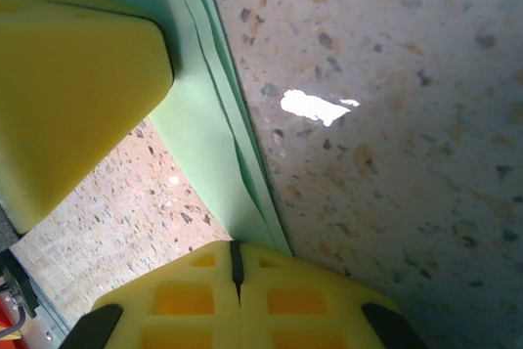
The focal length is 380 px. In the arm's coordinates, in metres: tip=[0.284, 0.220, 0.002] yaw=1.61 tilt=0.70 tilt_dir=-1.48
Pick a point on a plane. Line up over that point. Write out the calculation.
Plane: pixel (206, 107)
Where the gripper would land: (246, 258)
Offset right in the image ≈ -0.009 m
Offset up in the image ≈ 0.039 m
Image right, in the arm's axes = (cos(yaw), sin(yaw)) = (cos(1.61), sin(1.61)) = (-0.039, 0.999)
Image up, in the arm's axes = (-sin(yaw), cos(yaw)) = (-0.999, -0.039)
Move = offset right × image right + offset up × image up = -0.009 × (-0.039, 0.999) + 0.039 × (-0.999, -0.039) = (-0.039, -0.011) m
Goal = tip + move = (0.284, 0.220) + (-0.039, -0.011) = (0.245, 0.209) m
Length of the move = √((-0.039)² + (-0.011)²) = 0.041 m
Lined up before the move (within 0.02 m)? 0.041 ≥ 0.02, so no
